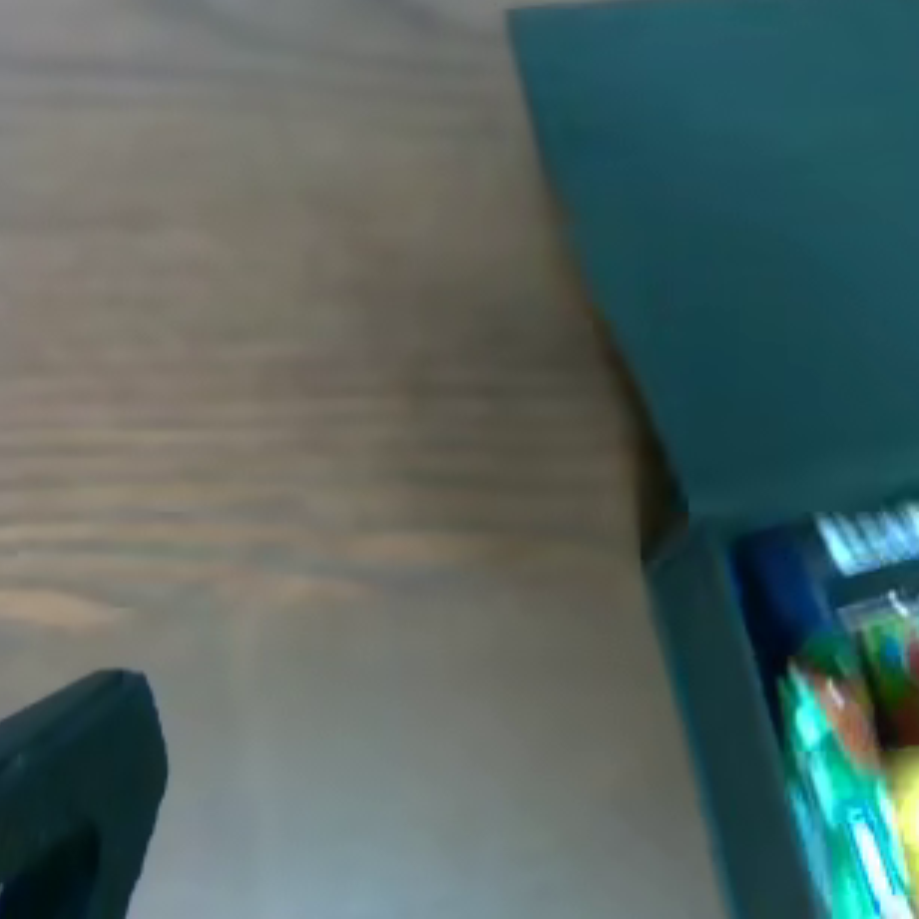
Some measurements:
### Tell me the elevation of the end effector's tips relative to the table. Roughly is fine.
23cm

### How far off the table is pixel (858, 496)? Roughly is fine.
7cm

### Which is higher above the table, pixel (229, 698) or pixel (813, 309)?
pixel (813, 309)

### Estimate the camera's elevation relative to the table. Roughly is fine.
33cm

